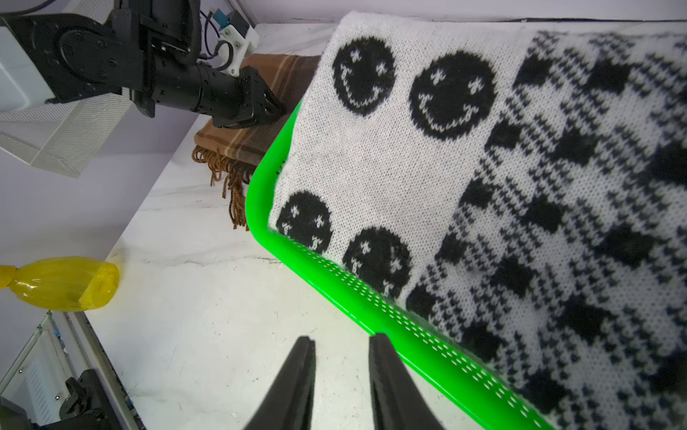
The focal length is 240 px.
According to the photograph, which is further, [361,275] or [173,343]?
[173,343]

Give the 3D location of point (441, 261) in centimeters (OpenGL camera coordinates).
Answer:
(7.1, -3.3, -17.0)

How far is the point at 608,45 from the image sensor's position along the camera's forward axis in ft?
0.495

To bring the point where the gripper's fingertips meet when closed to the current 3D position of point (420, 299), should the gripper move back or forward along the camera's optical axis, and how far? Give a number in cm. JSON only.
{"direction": "forward", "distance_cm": 6.9}

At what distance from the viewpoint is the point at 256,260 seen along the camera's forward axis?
36.7cm

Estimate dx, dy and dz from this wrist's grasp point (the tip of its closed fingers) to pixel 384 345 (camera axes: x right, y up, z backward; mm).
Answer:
(15, 7, 10)

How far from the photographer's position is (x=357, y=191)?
0.700 ft

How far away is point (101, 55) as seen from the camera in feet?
0.741

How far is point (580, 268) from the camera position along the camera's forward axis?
0.449 ft

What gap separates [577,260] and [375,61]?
20.6 cm

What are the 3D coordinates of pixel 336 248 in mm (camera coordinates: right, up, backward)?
(-3, -29, -211)

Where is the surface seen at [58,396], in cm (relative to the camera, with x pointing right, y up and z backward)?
(-48.6, -29.6, -41.4)

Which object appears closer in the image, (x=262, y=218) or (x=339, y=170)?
(x=339, y=170)

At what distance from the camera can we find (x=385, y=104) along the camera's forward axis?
22.0 cm

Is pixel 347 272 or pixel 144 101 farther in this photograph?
pixel 144 101

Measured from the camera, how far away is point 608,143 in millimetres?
140

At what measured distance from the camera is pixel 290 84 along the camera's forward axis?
0.419 meters

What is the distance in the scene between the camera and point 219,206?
0.438 meters

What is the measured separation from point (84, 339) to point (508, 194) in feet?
2.251

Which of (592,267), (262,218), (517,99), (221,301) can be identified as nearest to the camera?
(592,267)

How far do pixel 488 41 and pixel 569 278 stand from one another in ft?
0.548

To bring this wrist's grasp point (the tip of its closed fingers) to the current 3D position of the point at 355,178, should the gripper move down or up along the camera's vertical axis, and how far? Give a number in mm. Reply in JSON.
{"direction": "up", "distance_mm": 79}

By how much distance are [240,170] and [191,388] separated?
307 mm

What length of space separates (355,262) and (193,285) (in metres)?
0.326

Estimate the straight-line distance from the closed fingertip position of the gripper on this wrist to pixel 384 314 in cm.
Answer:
10.7

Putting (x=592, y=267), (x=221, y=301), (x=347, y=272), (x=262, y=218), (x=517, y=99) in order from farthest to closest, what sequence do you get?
(x=221, y=301), (x=262, y=218), (x=347, y=272), (x=517, y=99), (x=592, y=267)

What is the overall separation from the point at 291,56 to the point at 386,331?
45.6cm
